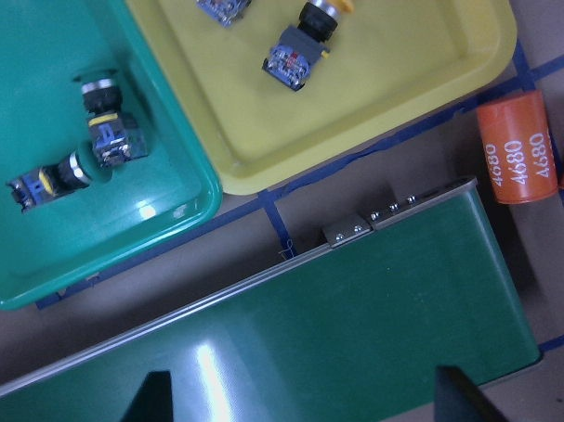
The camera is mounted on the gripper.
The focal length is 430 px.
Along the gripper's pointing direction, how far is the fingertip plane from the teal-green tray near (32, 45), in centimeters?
22.0 centimeters.
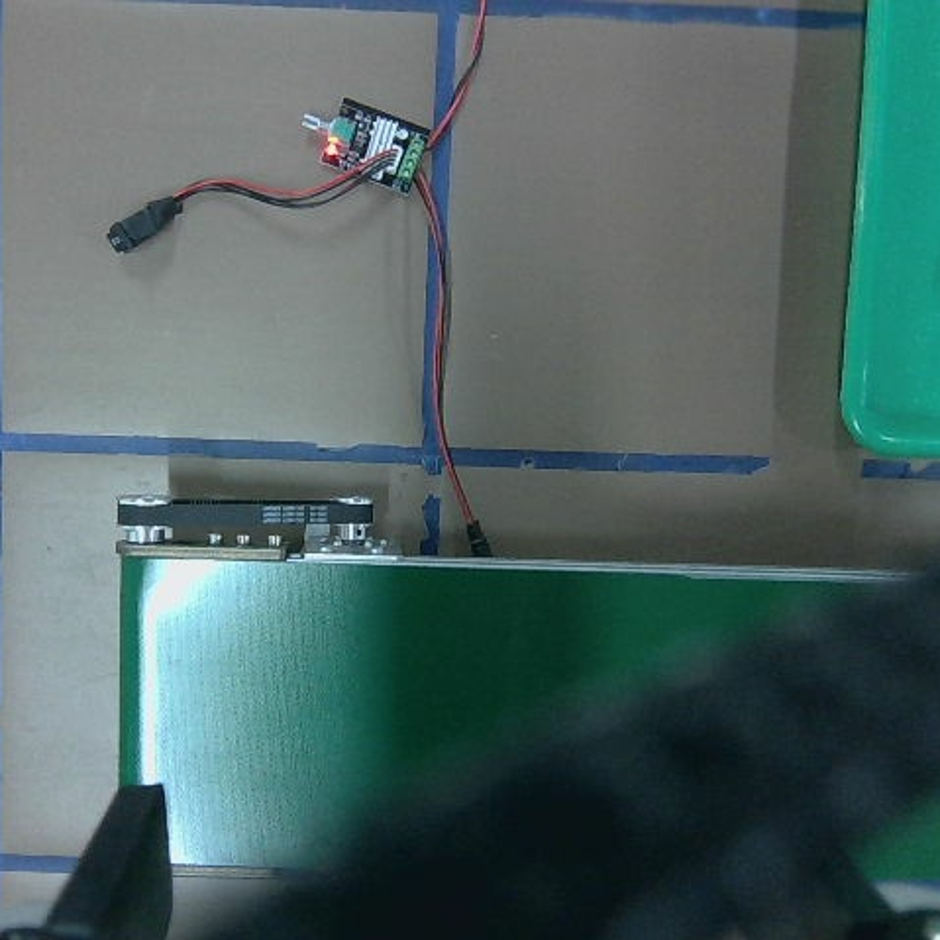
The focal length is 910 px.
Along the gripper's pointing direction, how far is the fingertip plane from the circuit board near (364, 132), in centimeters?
34.2 centimeters.
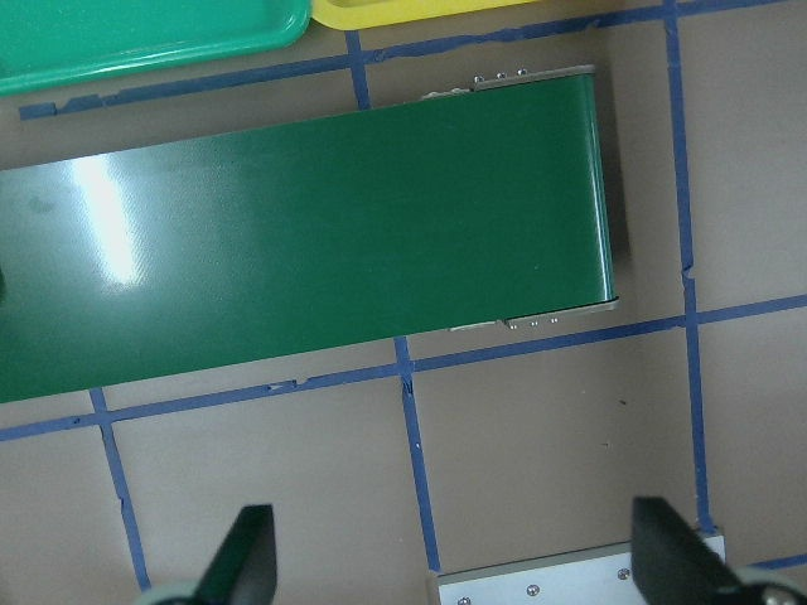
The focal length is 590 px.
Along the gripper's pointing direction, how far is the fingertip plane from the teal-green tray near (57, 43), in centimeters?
28.0 centimeters.
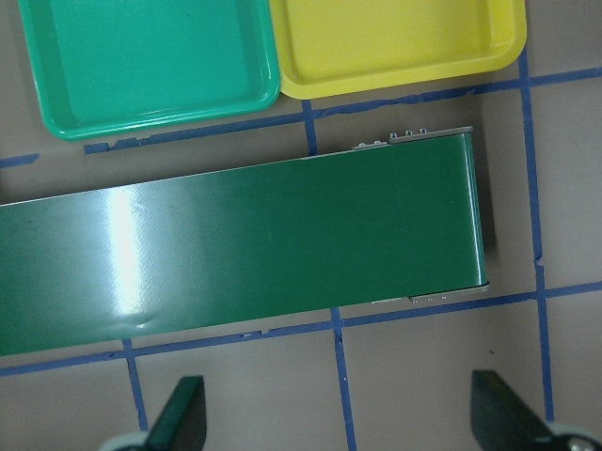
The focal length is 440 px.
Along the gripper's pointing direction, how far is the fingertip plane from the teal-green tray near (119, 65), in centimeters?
33.0 centimeters.
